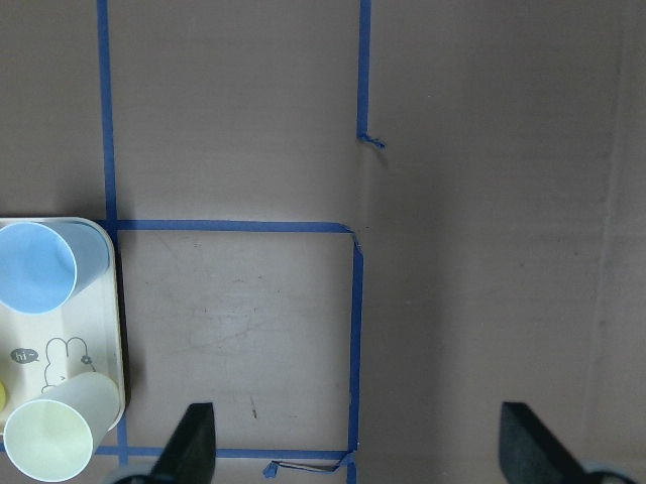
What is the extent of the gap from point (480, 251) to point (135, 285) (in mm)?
341

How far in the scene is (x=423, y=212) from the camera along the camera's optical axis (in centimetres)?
45.0

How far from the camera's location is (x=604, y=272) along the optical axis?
1.501ft

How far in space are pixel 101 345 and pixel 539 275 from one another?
0.442 metres

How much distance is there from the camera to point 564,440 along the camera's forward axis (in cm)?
48.4

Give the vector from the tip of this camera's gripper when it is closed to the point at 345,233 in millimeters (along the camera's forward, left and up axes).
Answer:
(293, -7, 68)

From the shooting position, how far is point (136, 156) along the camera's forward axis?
445 millimetres

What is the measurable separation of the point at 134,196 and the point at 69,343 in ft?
0.548

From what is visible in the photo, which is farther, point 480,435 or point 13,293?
point 480,435

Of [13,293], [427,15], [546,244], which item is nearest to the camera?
[13,293]

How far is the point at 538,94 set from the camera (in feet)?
1.421

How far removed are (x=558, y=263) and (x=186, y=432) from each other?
1.395 feet

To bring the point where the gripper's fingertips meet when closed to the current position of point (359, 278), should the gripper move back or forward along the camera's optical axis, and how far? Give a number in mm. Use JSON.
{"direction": "forward", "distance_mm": 300}

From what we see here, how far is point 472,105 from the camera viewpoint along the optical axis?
1.426 ft

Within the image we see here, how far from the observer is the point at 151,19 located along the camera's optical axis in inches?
16.77

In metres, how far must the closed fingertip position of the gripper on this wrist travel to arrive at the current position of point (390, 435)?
0.358

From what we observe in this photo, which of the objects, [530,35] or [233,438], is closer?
[530,35]

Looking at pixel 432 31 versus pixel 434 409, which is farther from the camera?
pixel 434 409

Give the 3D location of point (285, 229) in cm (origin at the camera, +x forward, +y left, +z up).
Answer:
(45.3, 3.9, 1.4)

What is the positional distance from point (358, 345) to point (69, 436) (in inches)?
11.72

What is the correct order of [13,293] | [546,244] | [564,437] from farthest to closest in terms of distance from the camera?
[564,437]
[546,244]
[13,293]

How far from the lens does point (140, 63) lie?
43.2cm

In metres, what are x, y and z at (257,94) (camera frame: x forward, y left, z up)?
(0.435, 0.063, 0.139)

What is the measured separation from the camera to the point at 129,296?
46.6 cm

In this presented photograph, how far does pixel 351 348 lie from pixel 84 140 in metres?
0.327

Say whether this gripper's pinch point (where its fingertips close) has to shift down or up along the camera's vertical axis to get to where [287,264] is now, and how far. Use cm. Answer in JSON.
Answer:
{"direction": "up", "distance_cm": 3.7}

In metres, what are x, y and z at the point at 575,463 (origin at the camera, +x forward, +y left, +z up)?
(0.112, -0.060, -0.053)
